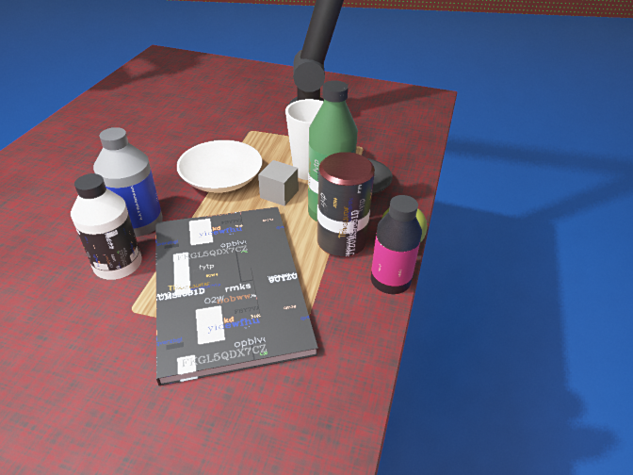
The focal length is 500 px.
Distance (the book at (227, 296), the bottle at (105, 228))	15.5 cm
the book at (227, 296) camera distance	57.4 cm
direct distance the point at (212, 258)–the can at (344, 203)	17.9 cm
the point at (314, 28) vs the point at (124, 146) farther	the point at (314, 28)
depth at the bottle at (105, 228)	55.8 cm
depth reading for the can at (344, 203)	58.1 cm
distance from camera to the point at (212, 258)	61.9 cm
